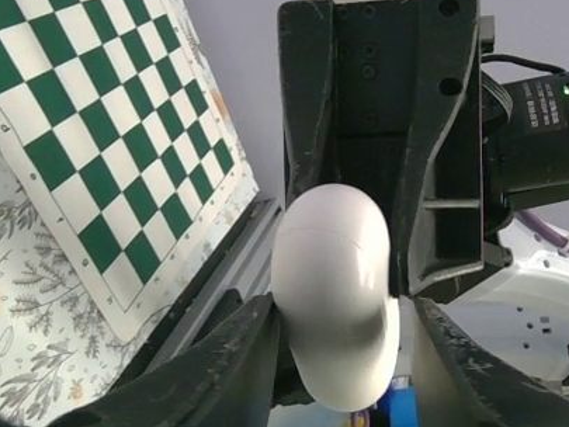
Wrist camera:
### Checking: how far is the spot at pixel column 510, row 30 from my camera right now?
The spot at pixel column 510, row 30 appears at a camera distance of 67.6 centimetres.

### Let me know the depth of the spot at pixel column 462, row 35.
In this image, the depth of the spot at pixel column 462, row 35 is roughly 20.4 centimetres.

### Distance from camera to the spot at pixel column 451, row 264 minus distance to the spot at pixel column 540, row 401: what is it?
The spot at pixel column 451, row 264 sits deeper in the scene than the spot at pixel column 540, row 401, by 12.1 centimetres.

